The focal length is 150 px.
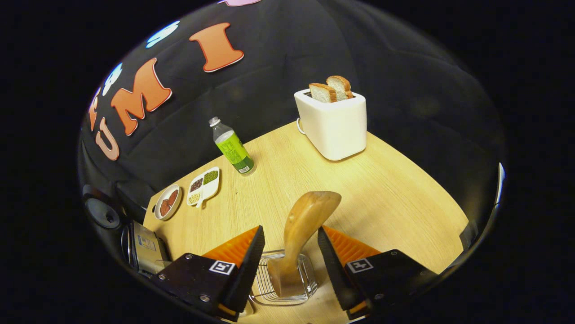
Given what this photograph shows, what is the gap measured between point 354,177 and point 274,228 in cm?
20.4

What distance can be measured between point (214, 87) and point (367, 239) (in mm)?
666

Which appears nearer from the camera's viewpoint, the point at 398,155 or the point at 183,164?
the point at 398,155

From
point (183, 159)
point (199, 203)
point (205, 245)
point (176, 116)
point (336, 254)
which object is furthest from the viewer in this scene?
point (183, 159)

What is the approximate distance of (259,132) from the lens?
1.985 ft

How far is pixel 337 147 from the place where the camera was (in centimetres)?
29.8

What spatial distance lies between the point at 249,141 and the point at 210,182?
0.829 ft

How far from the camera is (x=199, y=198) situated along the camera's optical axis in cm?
39.4

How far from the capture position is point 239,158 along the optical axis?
0.375m

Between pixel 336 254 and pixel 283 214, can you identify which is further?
pixel 283 214

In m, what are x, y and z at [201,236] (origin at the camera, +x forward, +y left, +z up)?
(0.289, 0.230, -0.214)

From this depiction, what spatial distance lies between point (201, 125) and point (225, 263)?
1.960 ft

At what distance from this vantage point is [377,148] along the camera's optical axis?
322mm

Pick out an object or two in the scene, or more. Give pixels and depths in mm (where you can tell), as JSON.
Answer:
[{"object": "wooden spoon", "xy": [310, 211]}, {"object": "wire chopstick holder", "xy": [283, 281]}, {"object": "wooden table", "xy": [382, 193], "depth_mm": 232}, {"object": "green-labelled bottle", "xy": [233, 150], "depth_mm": 356}, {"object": "white toaster", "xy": [334, 123], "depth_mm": 258}]

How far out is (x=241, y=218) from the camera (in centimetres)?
30.2

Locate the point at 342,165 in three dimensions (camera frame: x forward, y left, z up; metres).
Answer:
(0.323, -0.127, 0.000)

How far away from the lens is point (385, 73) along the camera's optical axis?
373 millimetres

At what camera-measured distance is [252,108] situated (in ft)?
1.730
